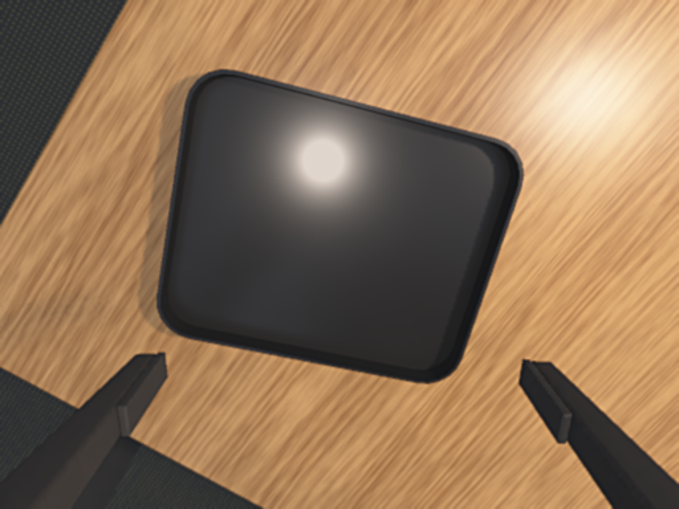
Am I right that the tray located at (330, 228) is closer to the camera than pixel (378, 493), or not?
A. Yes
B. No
A
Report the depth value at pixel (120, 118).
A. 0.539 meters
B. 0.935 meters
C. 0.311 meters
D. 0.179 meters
C
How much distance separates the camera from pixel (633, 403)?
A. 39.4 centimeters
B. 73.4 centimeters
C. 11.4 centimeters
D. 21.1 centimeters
A
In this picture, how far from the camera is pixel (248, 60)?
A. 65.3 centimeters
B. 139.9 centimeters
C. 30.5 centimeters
C
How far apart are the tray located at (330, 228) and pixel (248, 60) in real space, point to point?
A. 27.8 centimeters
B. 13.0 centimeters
B
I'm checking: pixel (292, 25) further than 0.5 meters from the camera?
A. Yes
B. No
B
